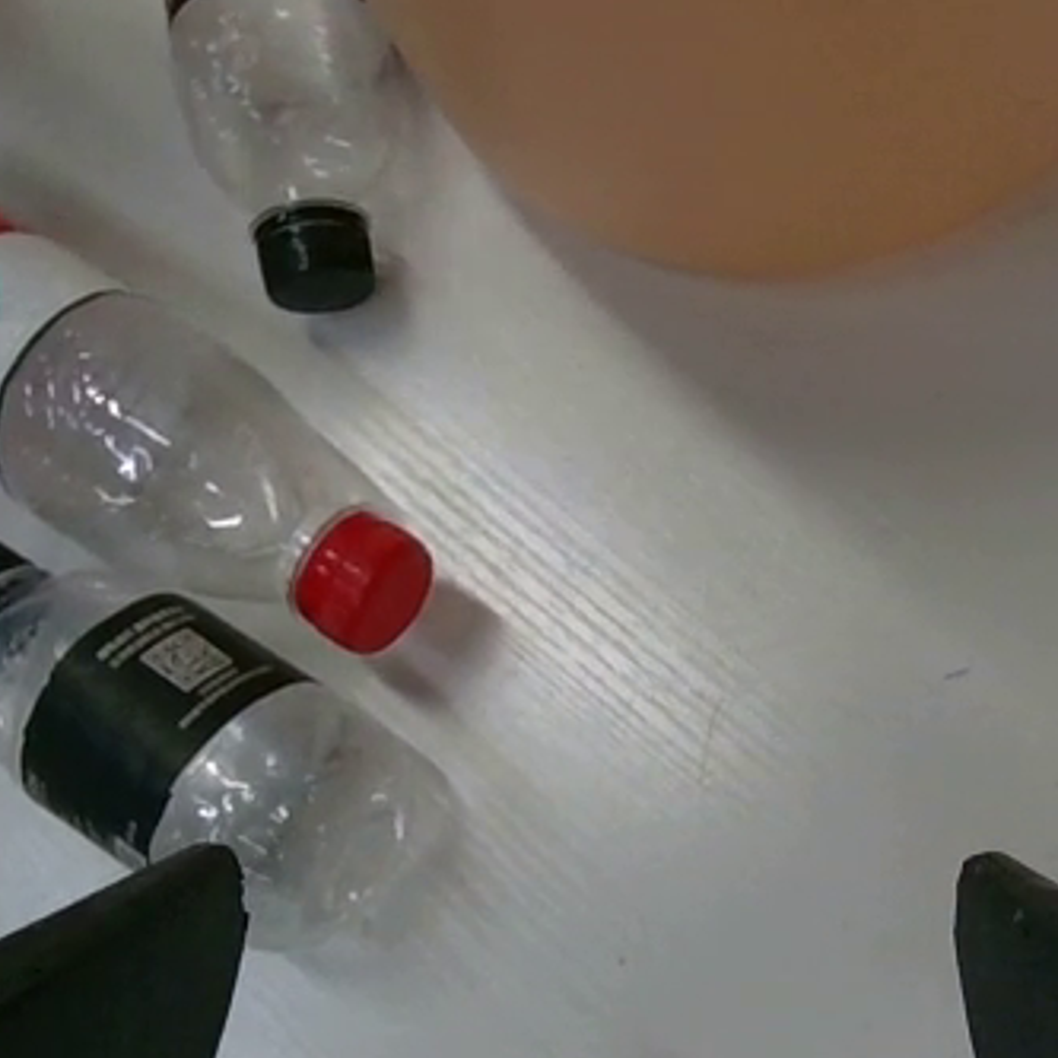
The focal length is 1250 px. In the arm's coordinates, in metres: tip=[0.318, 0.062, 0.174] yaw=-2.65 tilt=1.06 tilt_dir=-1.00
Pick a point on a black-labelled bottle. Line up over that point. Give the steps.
Black-labelled bottle: pixel (144, 719)
Going straight down, the gripper lands at: (719, 916)
Offset right in the image ≈ -0.123 m
Offset up in the image ≈ 0.042 m
Image right, in the arm's axes = (cos(yaw), sin(yaw)) = (cos(-2.65), sin(-2.65)) = (-0.882, -0.472)
Image up, in the arm's axes = (-sin(yaw), cos(yaw)) = (0.472, -0.882)
Move = offset right × image right + offset up × image up = -0.123 × (-0.882, -0.472) + 0.042 × (0.472, -0.882) = (0.128, 0.021) m
New position = tip + move = (0.318, 0.062) + (0.128, 0.021) = (0.446, 0.083) m
Length of the move = √(0.128² + 0.021²) = 0.130 m
Already lined up (within 0.02 m)? 0.130 ≥ 0.02, so no
